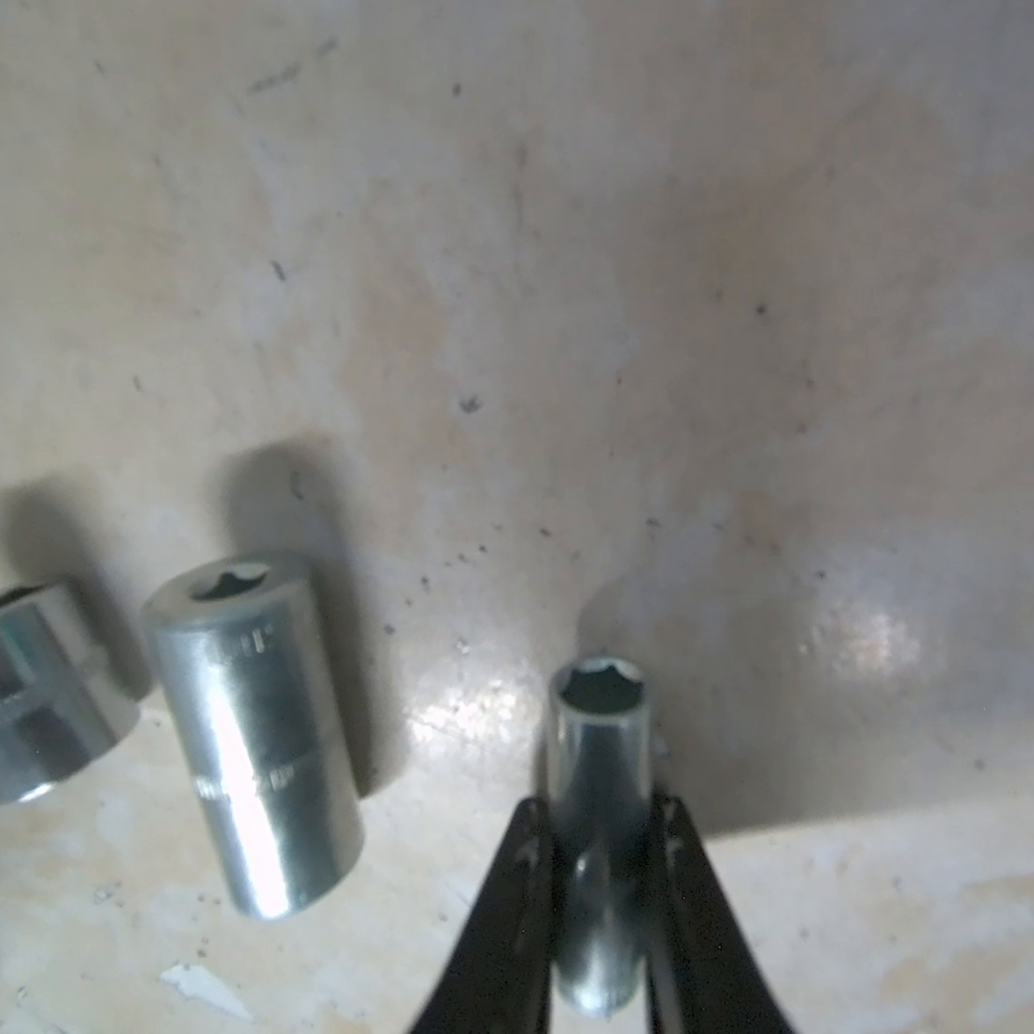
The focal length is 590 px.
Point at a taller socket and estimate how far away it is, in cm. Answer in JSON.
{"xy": [251, 737], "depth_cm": 7.7}
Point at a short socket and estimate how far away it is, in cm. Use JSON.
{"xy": [19, 692], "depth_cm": 8.2}
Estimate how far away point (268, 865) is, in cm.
8.3
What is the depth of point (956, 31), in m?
0.061
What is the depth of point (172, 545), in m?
0.091
